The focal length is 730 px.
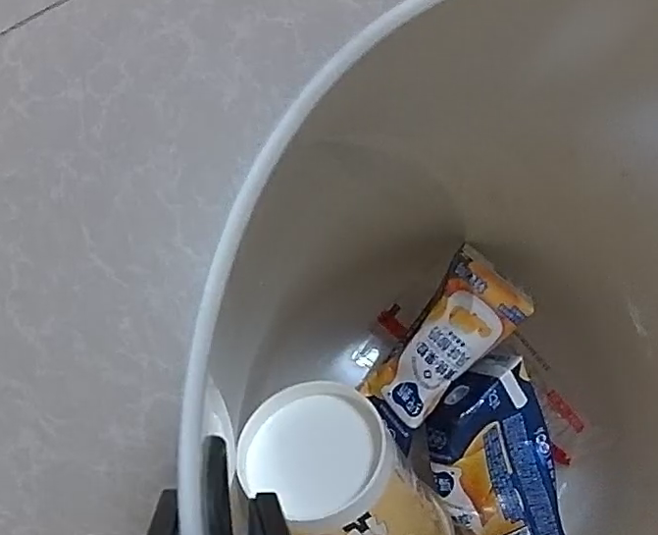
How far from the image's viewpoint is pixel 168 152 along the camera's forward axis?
0.42 m

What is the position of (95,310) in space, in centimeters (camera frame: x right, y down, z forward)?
(-12.8, 2.3, 39.1)

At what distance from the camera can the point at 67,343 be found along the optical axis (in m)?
0.38

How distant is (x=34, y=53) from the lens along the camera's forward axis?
16.60 inches

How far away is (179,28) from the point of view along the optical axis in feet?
1.44

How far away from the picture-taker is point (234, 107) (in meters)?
0.43

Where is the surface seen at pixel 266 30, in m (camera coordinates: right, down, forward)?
(-0.036, -0.149, 0.447)

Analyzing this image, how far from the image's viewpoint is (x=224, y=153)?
1.389 ft

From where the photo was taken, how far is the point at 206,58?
437 mm

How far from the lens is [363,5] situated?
462 mm

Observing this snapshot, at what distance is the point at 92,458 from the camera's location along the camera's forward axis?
1.218ft

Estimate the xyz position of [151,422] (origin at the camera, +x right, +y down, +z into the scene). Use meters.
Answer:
(-0.094, 0.083, 0.380)

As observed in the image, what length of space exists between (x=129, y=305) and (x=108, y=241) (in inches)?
1.53
